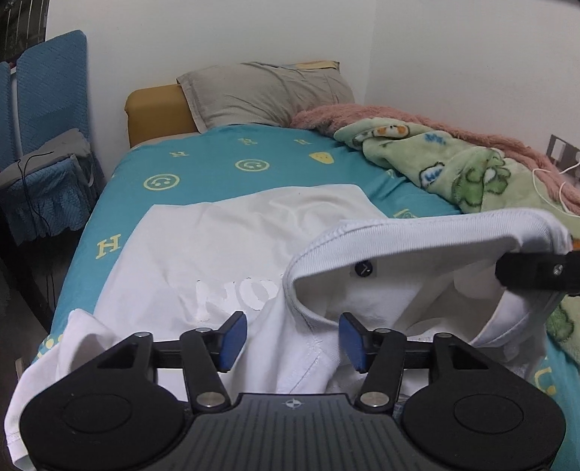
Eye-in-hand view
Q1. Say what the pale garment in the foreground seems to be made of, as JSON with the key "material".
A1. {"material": "fabric"}

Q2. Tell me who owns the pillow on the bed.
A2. Can't tell from the photo.

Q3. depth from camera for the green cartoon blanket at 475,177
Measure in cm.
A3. 48.6 cm.

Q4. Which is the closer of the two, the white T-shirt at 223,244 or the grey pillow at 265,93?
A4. The white T-shirt.

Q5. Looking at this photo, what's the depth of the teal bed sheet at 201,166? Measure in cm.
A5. 58.9 cm.

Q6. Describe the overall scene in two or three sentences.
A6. A pale grey or white piece of clothing is spread over a bed with a patterned teal cover, and part of it is lifted up near a black gripper. A pillow rests at the far end of the bed, with a patterned green blanket and a pink one bunched along the right side. Plain light walls are behind the bed, and a blue chair stands on the left.

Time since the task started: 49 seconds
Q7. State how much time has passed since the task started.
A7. 49 seconds have passed since the task started.

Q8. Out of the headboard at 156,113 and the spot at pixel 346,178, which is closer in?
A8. The spot at pixel 346,178.

